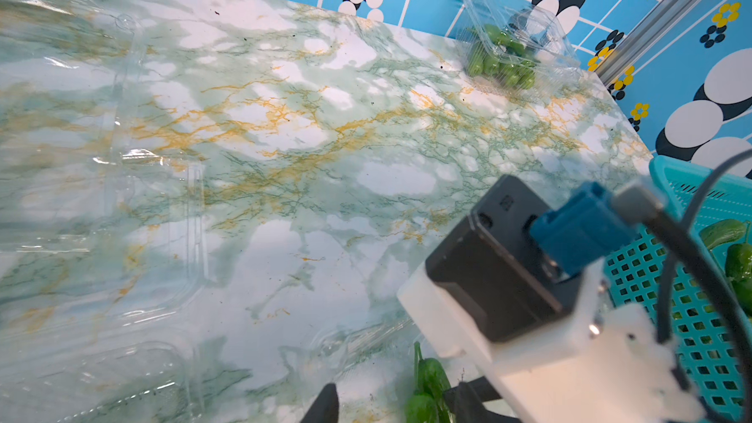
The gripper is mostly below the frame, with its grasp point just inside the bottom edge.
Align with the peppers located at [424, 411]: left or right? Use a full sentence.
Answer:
Aligning the TCP with the peppers located at [424, 411] requires a shift to the right.
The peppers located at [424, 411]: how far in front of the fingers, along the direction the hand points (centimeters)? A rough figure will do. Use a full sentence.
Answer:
The forward offset of the peppers located at [424, 411] from the gripper's fingertips along the tool axis is 5 centimeters.
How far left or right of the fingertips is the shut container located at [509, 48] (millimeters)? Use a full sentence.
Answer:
Lining my fingers up with the shut container located at [509, 48] takes a sideways move of 157 millimeters right.
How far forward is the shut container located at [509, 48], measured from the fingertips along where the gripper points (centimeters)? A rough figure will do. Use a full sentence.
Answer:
Depth-wise, along the approach, the shut container located at [509, 48] lies in front of the fingers by 38 centimeters.
